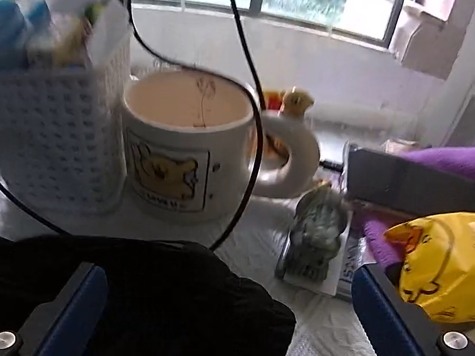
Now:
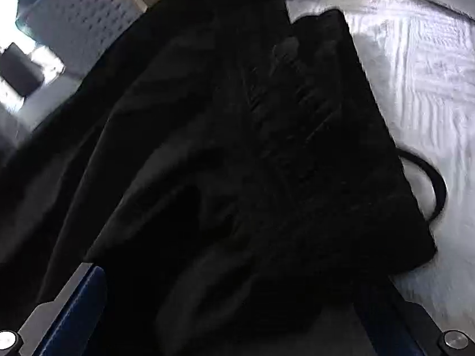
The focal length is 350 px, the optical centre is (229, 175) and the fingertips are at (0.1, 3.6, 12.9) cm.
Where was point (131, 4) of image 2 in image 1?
[109, 151]
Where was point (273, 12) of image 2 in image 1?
out of view
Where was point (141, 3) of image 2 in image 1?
[123, 160]
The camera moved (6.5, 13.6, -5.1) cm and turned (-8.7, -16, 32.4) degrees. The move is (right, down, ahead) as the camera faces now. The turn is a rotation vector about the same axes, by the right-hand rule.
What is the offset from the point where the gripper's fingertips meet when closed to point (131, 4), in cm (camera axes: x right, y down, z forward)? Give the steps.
In image 1: (109, 151)
Lens distortion: too large to triangulate
Depth ≈ 28.5 cm
Right of the camera ≈ -9.0 cm
Down from the camera ≈ -15.7 cm
From the fingertips = (right, down, depth) − fingertips = (-9.0, -15.7, 28.5) − (0.1, 3.6, 12.9) = (-9.1, -19.3, 15.6) cm
Is that point where the fingertips would close? no
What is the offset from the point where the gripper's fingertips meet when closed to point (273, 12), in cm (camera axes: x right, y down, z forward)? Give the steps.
In image 1: out of view, so can't triangulate
Depth ≈ 17.9 cm
Right of the camera ≈ 2.4 cm
Down from the camera ≈ -9.1 cm
From the fingertips = (right, down, depth) − fingertips = (2.4, -9.1, 17.9) − (0.1, 3.6, 12.9) = (2.3, -12.7, 5.0) cm
Is that point where the fingertips would close? no
